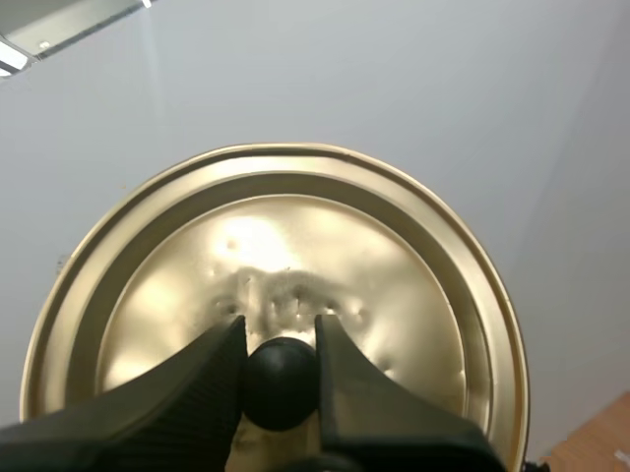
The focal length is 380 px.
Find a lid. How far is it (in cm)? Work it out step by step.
Position in the image: (279, 235)
Edge pixels: (64, 270), (514, 317)
Apparent span = sqrt((514 - 64)**2 + (317 - 270)**2) = 452 px
Real span ~ 16.6 cm
Depth = focal length * real span / apparent span = 380 * 16.6 / 452 = 14.0 cm
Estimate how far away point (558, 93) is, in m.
0.478
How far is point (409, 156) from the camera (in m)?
0.445
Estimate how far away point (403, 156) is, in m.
0.443
